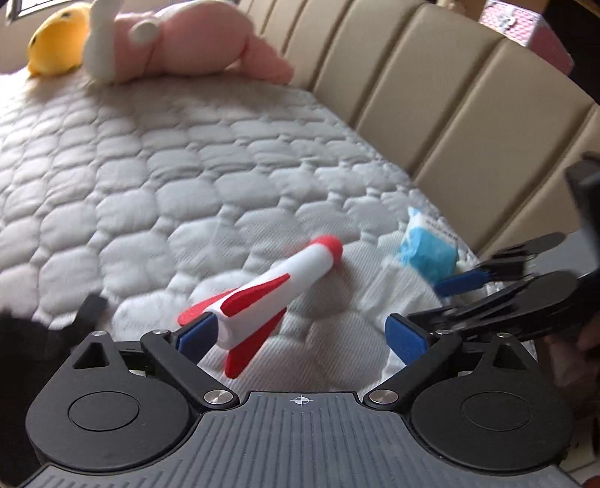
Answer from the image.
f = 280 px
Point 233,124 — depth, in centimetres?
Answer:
That's 41.7 centimetres.
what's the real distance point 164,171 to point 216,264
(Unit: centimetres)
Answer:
approx 15.2 centimetres
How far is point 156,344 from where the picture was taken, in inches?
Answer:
Point 156,344 sits about 3.2 inches away.
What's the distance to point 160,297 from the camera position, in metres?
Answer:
I'd estimate 0.207 metres.
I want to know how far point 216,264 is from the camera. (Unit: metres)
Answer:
Looks like 0.245 metres.
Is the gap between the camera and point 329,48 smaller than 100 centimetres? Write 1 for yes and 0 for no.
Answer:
1
